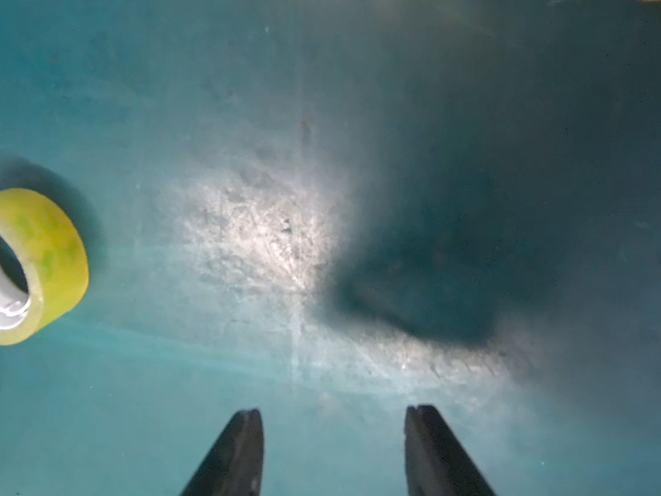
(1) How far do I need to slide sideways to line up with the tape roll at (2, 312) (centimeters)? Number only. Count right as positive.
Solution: -10.4
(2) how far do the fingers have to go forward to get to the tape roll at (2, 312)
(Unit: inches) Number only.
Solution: 1.5
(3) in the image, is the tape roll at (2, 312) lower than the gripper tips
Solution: no
